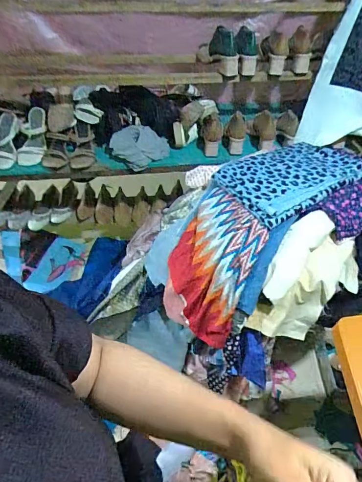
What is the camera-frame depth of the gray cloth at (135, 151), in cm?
125.3
